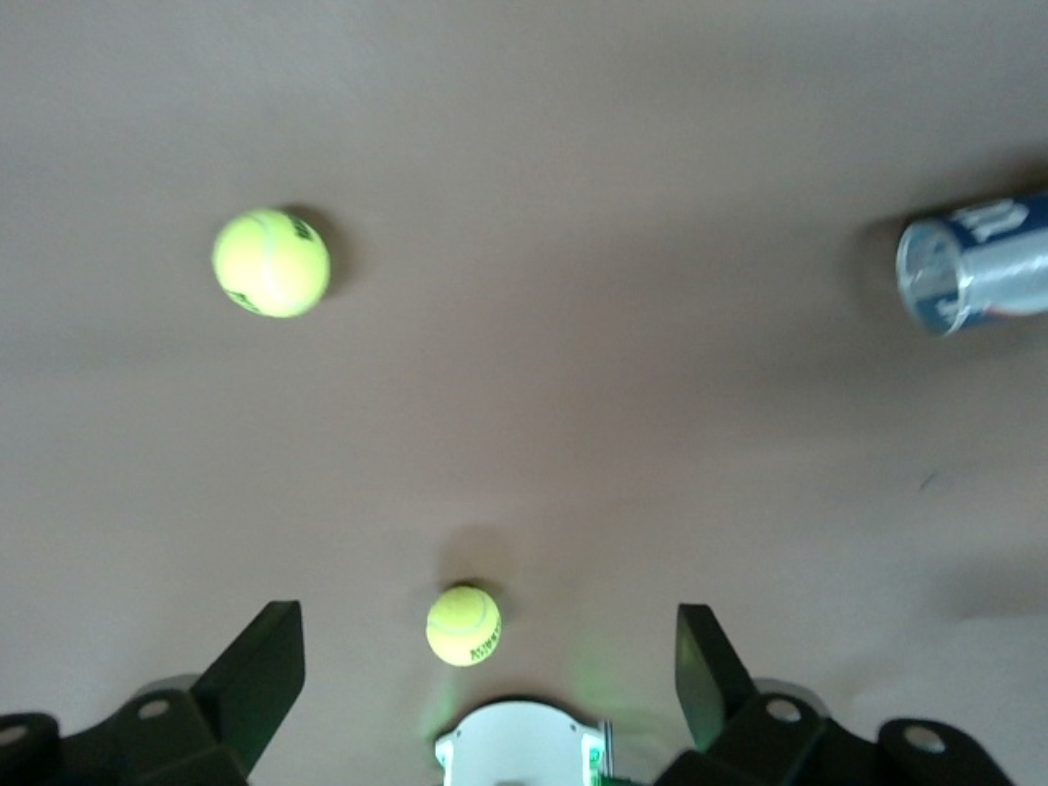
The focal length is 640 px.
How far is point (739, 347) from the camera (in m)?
0.48
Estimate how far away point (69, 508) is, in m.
0.55
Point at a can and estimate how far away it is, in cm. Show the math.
Position in the image: (980, 262)
Opposite edges: (964, 206), (990, 316)
Size in pixels = √((990 - 964)² + (316 - 206)²) = 113 px
True size ≈ 7.3 cm
Depth = focal length × true size / size in pixels = 640 × 7.3 / 113 = 41.3 cm
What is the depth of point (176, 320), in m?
0.47
